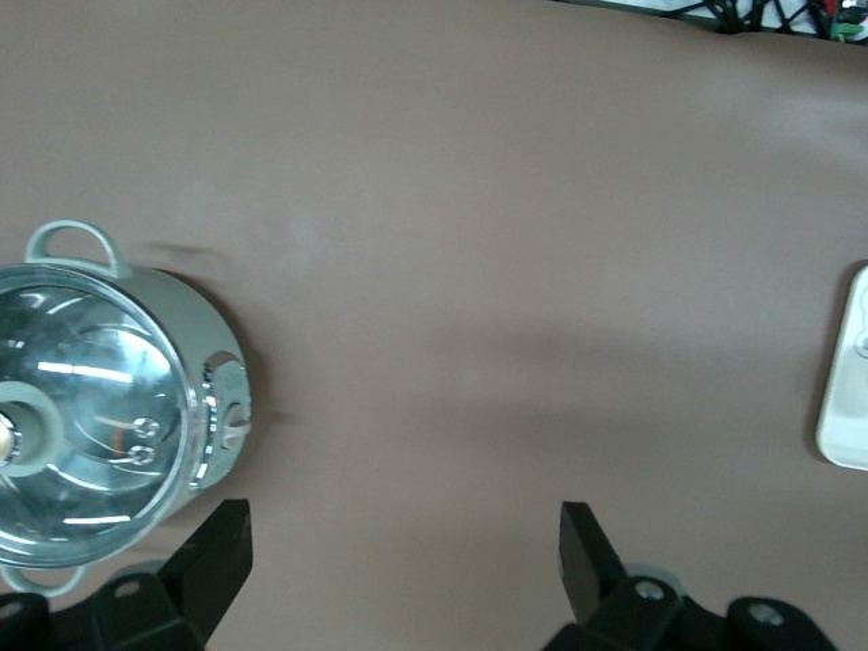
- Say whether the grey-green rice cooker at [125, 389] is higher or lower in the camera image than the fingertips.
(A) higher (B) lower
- A
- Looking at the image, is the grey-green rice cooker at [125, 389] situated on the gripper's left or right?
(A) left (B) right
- A
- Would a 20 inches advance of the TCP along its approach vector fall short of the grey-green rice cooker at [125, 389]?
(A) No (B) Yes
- A
